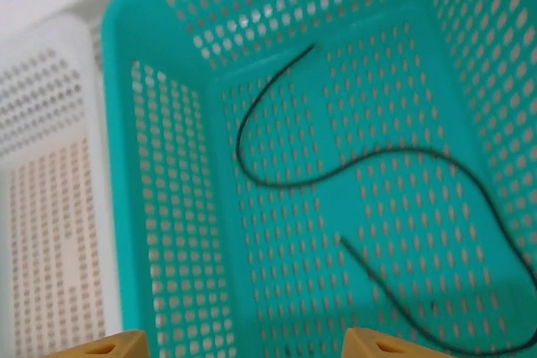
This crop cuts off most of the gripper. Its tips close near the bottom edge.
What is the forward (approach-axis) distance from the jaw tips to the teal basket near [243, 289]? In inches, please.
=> The teal basket near [243, 289]: 7.0 inches.
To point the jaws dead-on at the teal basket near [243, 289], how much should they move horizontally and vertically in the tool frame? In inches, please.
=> The sideways and vertical offset from the gripper's axis to the teal basket near [243, 289] is 0.1 inches left and 4.9 inches down.
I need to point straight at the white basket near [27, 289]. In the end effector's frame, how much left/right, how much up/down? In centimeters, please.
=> The in-plane displacement from the gripper axis to the white basket near [27, 289] amounts to 23.1 centimeters left and 18.2 centimeters down.
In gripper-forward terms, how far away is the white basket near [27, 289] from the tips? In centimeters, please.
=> 24.6 centimeters.
